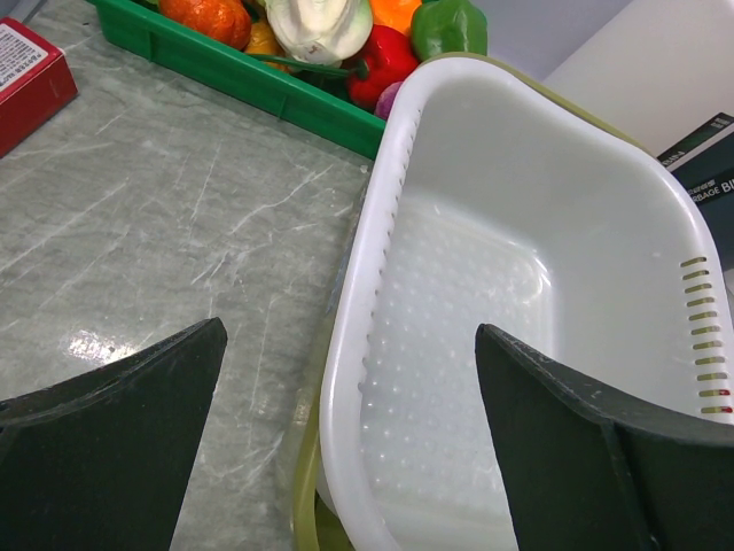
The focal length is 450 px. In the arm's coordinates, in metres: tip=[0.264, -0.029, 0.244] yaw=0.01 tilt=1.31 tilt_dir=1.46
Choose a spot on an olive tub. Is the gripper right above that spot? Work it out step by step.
Olive tub: at (307, 482)
Spot straight below the gripper: (240, 408)
Error right in the image ≈ 0.010 m
Error up in the image ≈ -0.048 m
Image right, in the arm's axes = (cos(yaw), sin(yaw)) = (cos(0.01), sin(0.01)) = (1.000, 0.010)
Image up, in the arm's axes = (-sin(yaw), cos(yaw)) = (-0.010, 1.000)
Move = error right × image right + error up × image up = 0.010 × (1.000, 0.010) + (-0.048) × (-0.010, 1.000) = (0.010, -0.048) m
Goal = tip + move = (0.264, -0.029) + (0.010, -0.048) = (0.274, -0.077) m
Length of the move = √(0.010² + (-0.048)²) = 0.049 m
Lined up (within 0.02 m)? 0.049 ≥ 0.02, so no
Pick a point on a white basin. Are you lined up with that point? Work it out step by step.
White basin: at (516, 230)
Spot straight below the gripper: (240, 408)
Error right in the image ≈ 0.245 m
Error up in the image ≈ 0.183 m
Image right, in the arm's axes = (cos(yaw), sin(yaw)) = (cos(0.01), sin(0.01)) = (1.000, 0.010)
Image up, in the arm's axes = (-sin(yaw), cos(yaw)) = (-0.010, 1.000)
Move = error right × image right + error up × image up = 0.245 × (1.000, 0.010) + 0.183 × (-0.010, 1.000) = (0.243, 0.185) m
Goal = tip + move = (0.264, -0.029) + (0.243, 0.185) = (0.507, 0.156) m
Length of the move = √(0.243² + 0.185²) = 0.305 m
Lined up (within 0.02 m)? 0.305 ≥ 0.02, so no
